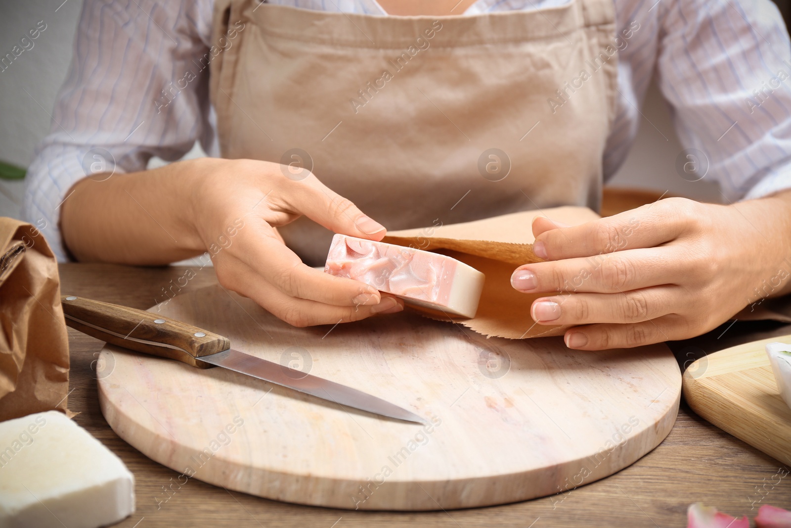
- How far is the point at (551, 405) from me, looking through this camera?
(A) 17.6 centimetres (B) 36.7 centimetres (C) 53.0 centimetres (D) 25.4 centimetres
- (B)
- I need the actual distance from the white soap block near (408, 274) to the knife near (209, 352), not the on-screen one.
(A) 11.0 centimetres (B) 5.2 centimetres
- (A)
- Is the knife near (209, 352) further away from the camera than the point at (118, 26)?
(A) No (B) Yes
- (A)
